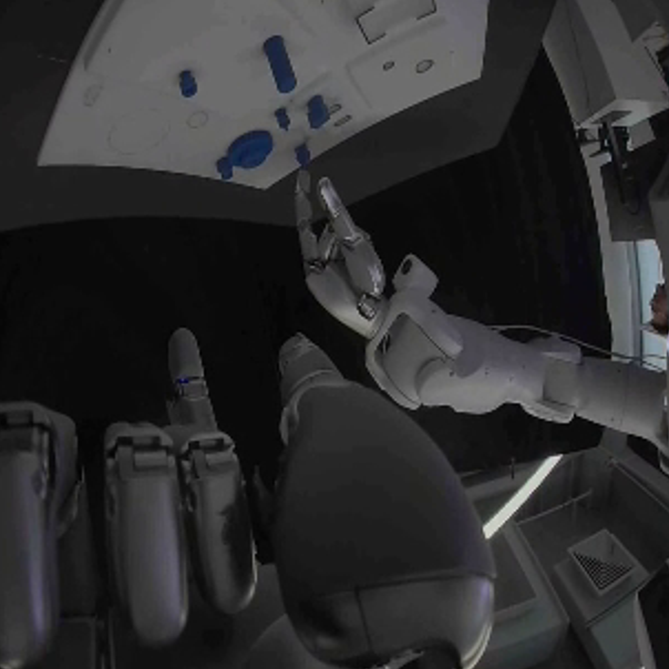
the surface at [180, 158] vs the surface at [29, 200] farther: surface at [180, 158]
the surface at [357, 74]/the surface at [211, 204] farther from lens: surface at [211, 204]
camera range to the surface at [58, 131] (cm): 16.3
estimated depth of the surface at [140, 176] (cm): 30.5
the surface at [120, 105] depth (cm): 18.9
